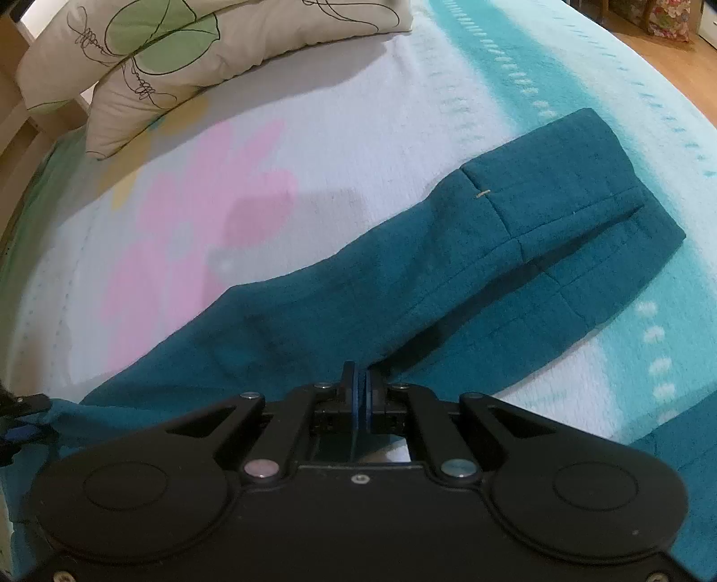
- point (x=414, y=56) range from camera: 0.276 m
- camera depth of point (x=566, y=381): 0.137 m
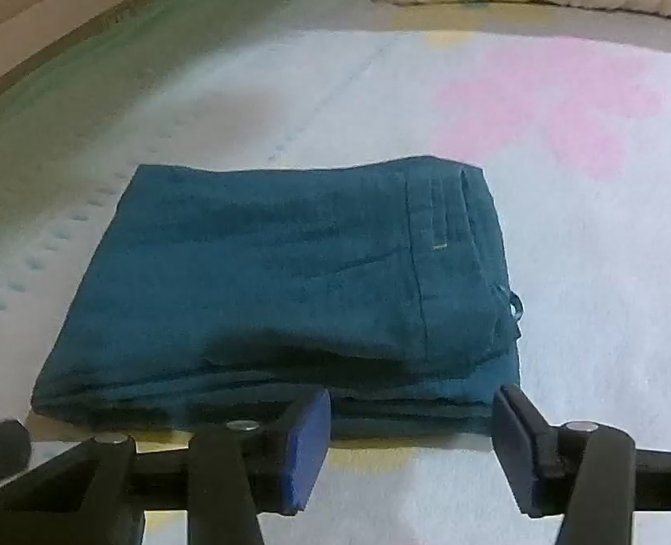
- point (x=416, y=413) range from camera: 0.304 m
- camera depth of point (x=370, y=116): 0.576 m
